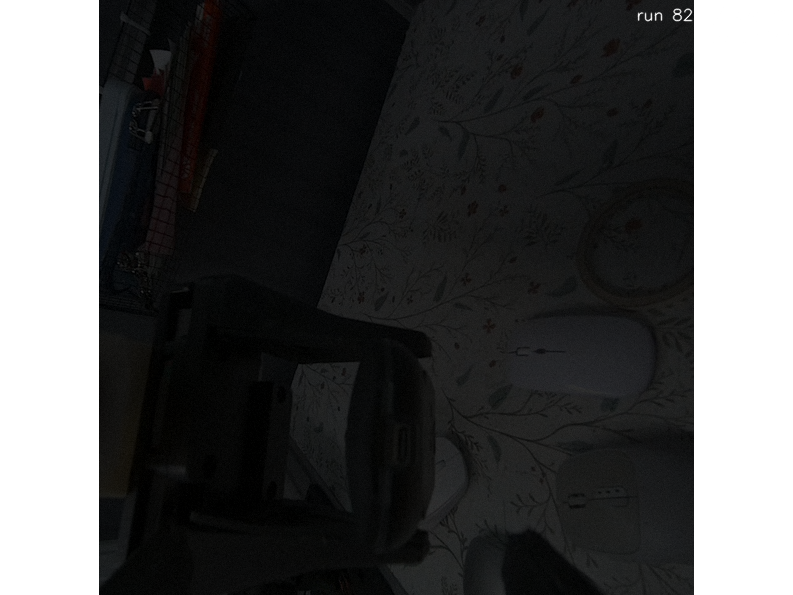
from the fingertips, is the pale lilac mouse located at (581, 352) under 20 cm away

nope

